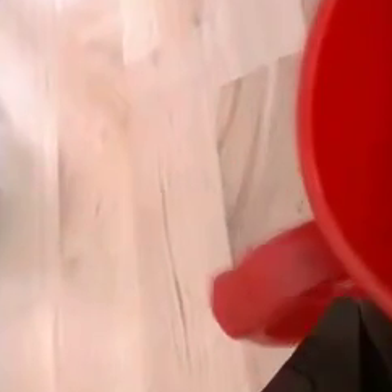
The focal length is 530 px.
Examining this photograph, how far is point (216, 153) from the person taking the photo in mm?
212

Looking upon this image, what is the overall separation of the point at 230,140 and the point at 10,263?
0.445 feet

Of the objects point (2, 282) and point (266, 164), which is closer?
point (266, 164)

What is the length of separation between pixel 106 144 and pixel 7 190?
0.071 m

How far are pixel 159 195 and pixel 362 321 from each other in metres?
0.147

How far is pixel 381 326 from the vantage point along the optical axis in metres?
0.084

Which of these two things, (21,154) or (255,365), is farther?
(21,154)

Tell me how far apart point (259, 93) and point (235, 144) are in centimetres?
2.2

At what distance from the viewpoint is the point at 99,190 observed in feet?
0.825

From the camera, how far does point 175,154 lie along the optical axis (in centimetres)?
22.7

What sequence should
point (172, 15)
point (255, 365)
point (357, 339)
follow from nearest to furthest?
point (357, 339) → point (255, 365) → point (172, 15)

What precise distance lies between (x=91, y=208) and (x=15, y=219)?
0.178 feet

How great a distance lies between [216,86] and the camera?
22.1 cm

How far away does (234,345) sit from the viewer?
0.611ft

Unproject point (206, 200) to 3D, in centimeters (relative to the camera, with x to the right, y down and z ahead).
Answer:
(0.5, 0.2, 21.0)

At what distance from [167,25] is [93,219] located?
0.305ft

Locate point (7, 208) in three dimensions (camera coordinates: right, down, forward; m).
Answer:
(-0.092, 0.007, 0.293)

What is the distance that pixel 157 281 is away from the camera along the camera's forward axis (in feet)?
0.708

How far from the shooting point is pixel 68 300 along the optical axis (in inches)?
9.70

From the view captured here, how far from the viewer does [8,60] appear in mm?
325

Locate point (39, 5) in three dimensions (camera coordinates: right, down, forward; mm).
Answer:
(-82, -103, 319)

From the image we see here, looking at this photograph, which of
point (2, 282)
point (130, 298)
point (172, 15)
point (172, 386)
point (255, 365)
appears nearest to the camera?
point (255, 365)
